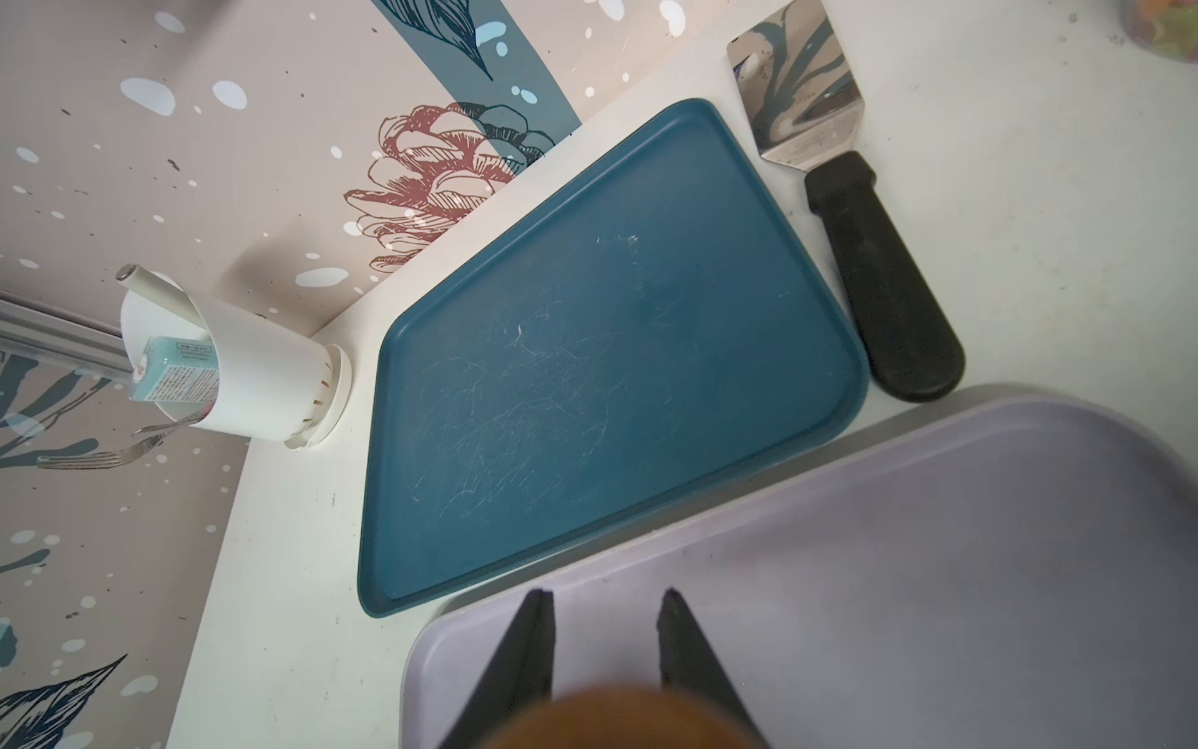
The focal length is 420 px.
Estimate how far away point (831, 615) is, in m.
0.18
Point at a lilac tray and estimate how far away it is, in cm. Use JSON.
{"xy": [946, 594], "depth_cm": 15.9}
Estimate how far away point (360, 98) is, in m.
0.39
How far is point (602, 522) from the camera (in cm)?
24.3
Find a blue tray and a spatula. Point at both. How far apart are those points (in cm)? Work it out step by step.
Blue tray: pixel (634, 354), depth ≈ 27.3 cm
Spatula: pixel (800, 97), depth ≈ 27.7 cm
Difference in the image plane ≈ 19.2 cm
Depth difference = 27.7 − 27.3 = 0.4 cm
Distance = √(difference in the image plane² + depth difference²) = √(19.2² + 0.4²) = 19.2 cm
